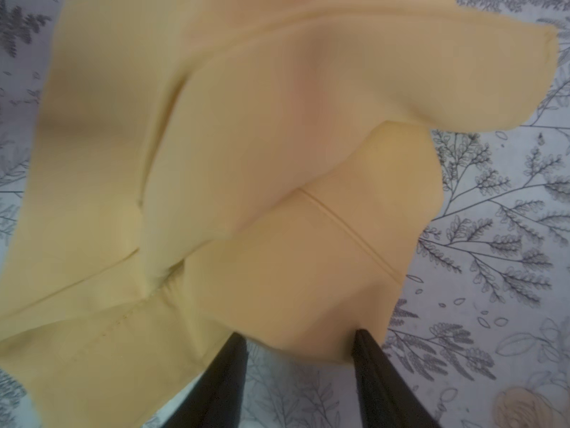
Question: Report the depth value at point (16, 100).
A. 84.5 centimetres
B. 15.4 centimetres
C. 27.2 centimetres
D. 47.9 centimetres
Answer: B

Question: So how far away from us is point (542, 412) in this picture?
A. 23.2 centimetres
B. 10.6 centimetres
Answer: B

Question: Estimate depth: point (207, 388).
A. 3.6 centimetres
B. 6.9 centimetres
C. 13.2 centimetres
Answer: B

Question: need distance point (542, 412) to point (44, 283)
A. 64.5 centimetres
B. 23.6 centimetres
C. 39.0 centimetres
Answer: B

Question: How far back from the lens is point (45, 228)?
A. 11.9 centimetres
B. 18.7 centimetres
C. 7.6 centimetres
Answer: A

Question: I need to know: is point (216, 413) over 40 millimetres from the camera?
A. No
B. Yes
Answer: B

